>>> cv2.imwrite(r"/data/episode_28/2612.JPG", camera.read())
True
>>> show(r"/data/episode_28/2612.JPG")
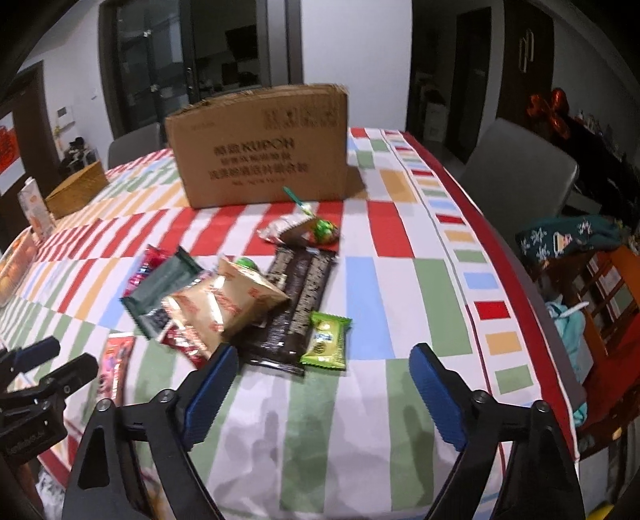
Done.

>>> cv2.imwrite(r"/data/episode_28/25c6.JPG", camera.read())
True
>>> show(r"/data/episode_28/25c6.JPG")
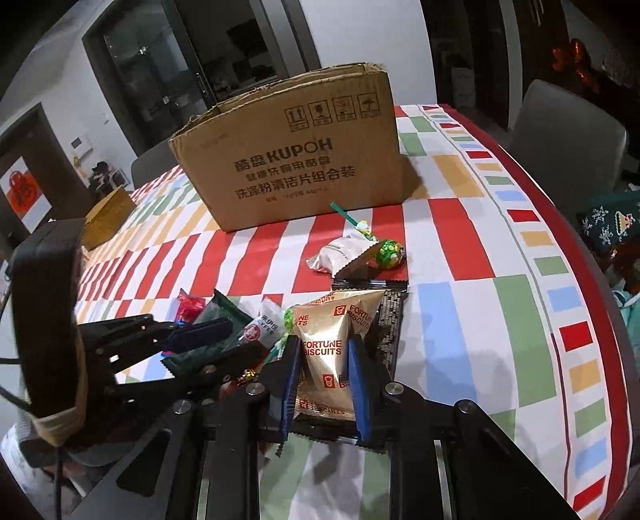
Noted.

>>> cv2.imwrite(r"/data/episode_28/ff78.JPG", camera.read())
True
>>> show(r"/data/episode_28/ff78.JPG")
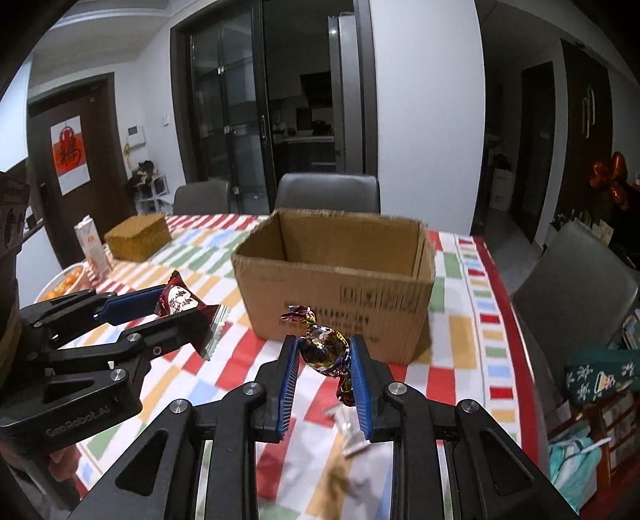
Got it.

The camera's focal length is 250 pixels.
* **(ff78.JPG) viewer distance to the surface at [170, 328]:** 10.8 centimeters
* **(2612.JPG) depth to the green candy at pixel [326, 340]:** 17.4 centimeters
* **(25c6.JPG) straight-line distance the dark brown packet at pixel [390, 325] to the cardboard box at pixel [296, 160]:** 17.4 centimeters
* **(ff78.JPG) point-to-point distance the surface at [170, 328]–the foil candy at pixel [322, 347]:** 7.9 centimeters
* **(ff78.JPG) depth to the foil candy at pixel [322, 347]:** 11.0 centimeters
